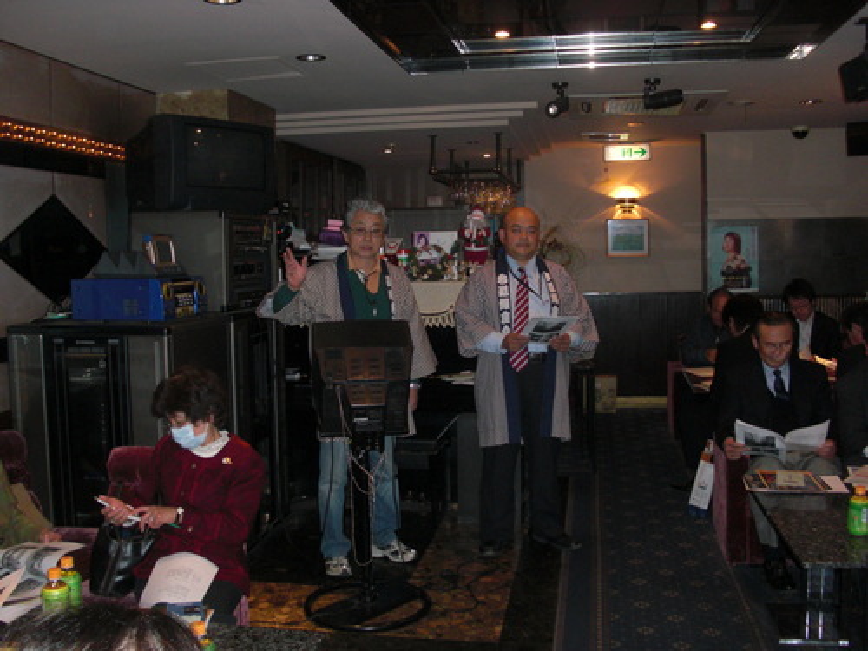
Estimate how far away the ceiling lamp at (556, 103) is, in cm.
513.0
